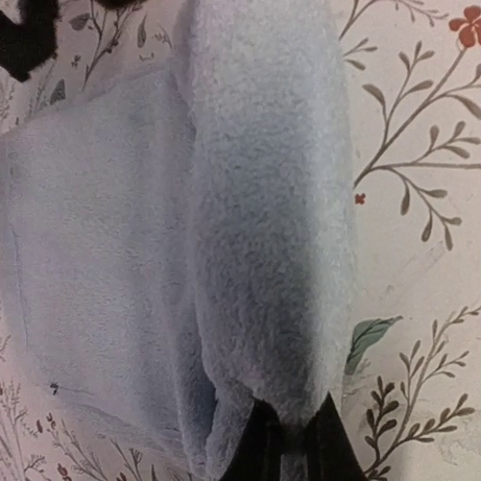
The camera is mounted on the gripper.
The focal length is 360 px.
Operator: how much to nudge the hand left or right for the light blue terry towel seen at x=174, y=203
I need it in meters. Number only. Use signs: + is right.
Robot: -0.044
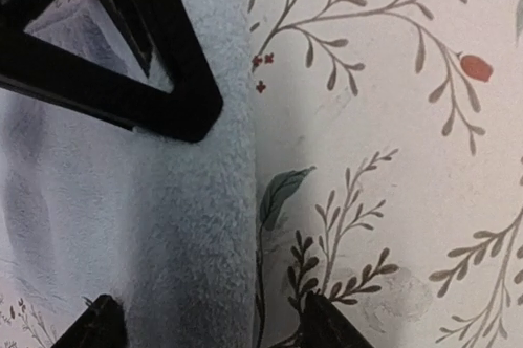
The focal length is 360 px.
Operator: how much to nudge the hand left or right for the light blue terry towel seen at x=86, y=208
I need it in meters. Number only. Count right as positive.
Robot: -0.059
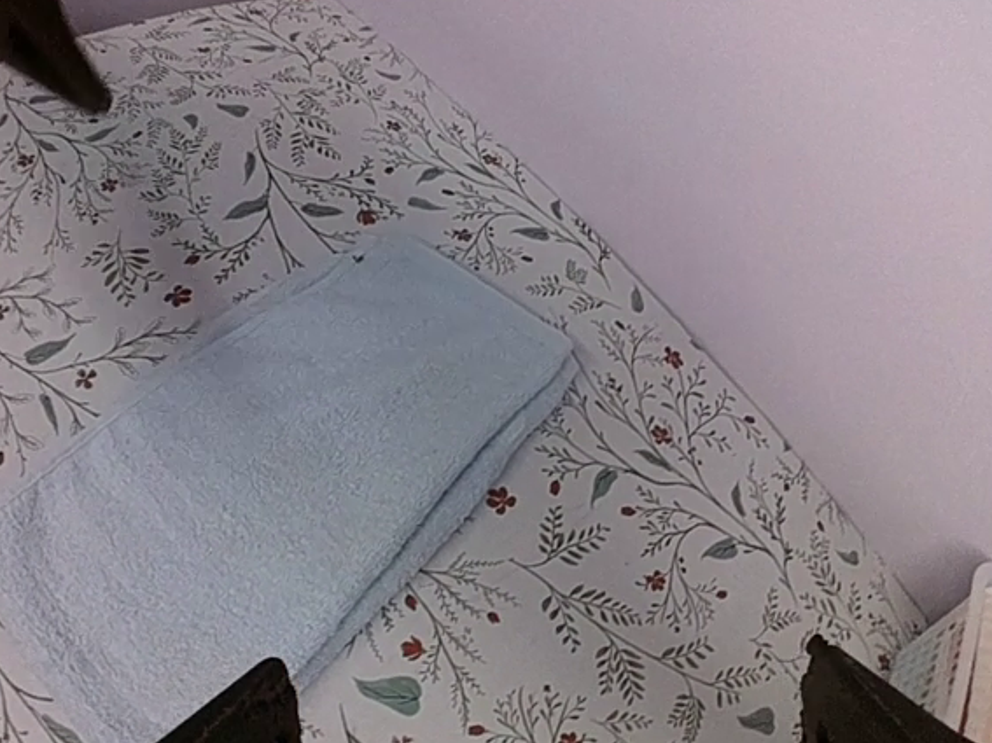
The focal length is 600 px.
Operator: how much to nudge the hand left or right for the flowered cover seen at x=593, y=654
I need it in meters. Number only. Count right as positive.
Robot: 0.027
